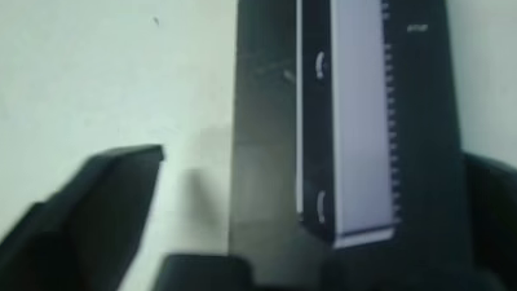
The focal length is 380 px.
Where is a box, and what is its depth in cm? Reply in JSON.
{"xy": [348, 173], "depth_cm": 8.9}
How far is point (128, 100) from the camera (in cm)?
12.9
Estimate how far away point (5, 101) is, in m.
0.13
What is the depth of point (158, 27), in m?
0.13
